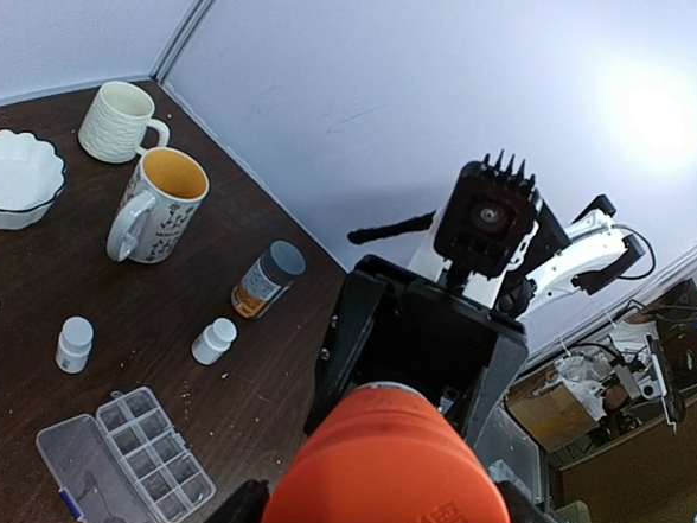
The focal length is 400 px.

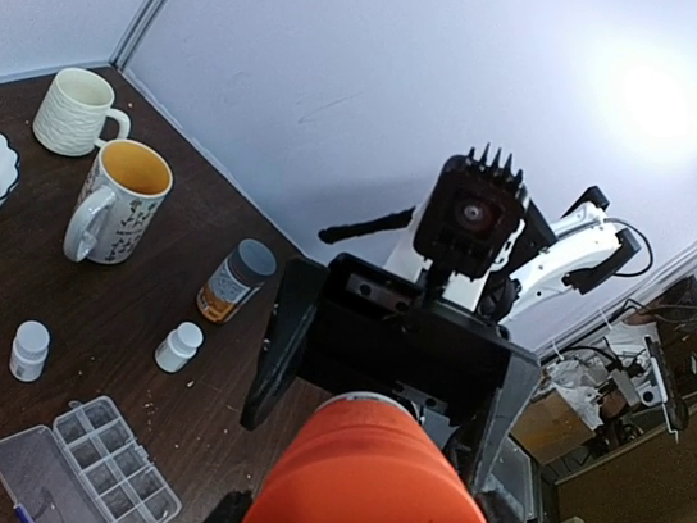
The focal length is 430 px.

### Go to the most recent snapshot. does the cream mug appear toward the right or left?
left

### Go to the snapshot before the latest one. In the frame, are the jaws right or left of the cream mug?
right

